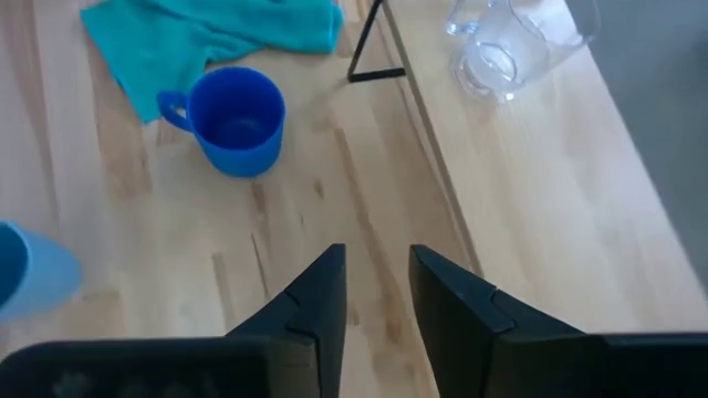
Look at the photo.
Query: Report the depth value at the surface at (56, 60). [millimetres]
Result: 389
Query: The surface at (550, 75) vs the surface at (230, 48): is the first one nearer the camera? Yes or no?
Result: Yes
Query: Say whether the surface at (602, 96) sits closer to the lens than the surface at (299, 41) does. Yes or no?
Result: Yes
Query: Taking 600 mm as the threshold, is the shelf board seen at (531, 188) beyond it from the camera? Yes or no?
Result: No
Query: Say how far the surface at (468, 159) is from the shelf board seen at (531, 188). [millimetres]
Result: 60
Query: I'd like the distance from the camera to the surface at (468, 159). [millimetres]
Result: 294
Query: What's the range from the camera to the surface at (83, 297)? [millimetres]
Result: 338
